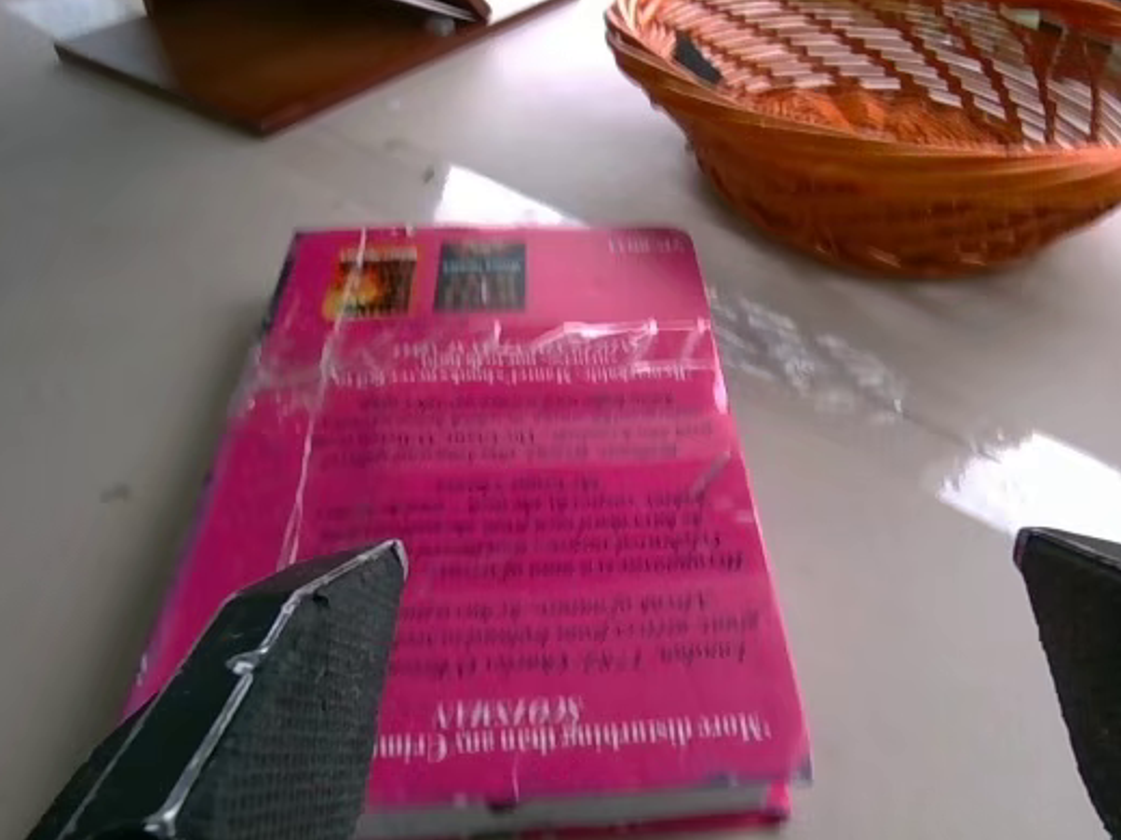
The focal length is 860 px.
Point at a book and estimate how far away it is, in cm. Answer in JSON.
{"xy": [495, 398], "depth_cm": 22.8}
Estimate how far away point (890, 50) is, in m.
0.418
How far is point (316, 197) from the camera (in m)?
0.375
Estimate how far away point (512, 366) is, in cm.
23.7
